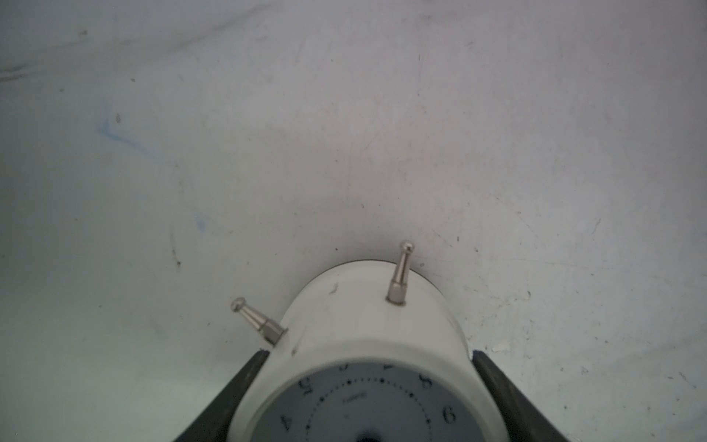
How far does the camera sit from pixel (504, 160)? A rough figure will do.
Around 12 cm.
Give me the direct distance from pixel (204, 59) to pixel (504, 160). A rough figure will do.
Best guess: 14 cm.
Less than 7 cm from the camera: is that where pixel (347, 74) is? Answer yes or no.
no
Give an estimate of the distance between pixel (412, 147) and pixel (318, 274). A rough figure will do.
Approximately 7 cm.
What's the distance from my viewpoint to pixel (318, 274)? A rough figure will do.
Depth: 11 cm.
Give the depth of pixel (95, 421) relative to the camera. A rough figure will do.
It's roughly 11 cm from the lens.
